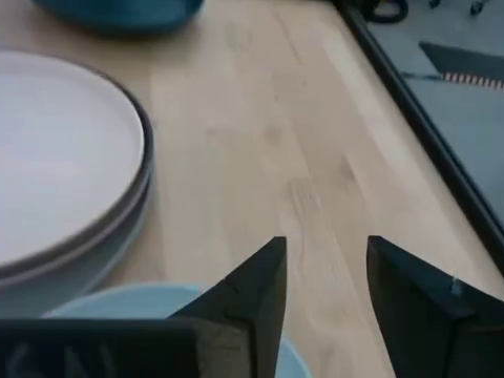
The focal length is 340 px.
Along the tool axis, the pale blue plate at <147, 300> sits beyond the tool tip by 0.07m.
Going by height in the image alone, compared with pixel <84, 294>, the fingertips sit higher.
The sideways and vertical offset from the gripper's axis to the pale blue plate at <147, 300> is 0.10m to the left and 0.08m down.
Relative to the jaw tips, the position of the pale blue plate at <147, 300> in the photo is lower.
